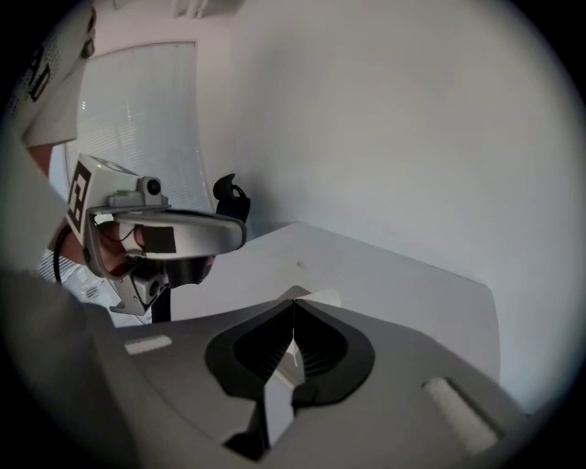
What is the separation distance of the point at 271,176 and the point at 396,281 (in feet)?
2.434

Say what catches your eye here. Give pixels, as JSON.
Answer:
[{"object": "tissue", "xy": [327, 298]}]

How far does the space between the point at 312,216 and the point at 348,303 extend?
43.1 centimetres

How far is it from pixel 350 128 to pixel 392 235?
378 millimetres

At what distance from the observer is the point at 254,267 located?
1.372 feet

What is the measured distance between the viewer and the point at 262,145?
68.2cm

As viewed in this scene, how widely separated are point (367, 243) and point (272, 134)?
669 mm

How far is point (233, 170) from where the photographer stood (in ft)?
3.333

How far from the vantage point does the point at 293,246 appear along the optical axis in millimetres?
511

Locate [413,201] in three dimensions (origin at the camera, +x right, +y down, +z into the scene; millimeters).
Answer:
(343, -86, 319)

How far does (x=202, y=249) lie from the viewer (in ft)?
0.297

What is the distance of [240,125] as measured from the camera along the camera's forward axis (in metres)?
0.739

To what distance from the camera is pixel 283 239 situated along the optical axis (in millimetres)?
565

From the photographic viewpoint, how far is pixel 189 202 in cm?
96.0

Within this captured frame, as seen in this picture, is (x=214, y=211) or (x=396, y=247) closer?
(x=396, y=247)

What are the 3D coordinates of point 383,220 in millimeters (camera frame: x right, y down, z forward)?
(298, -38, 412)

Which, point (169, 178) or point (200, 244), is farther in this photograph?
point (169, 178)

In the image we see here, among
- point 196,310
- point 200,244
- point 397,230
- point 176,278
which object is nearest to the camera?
point 200,244
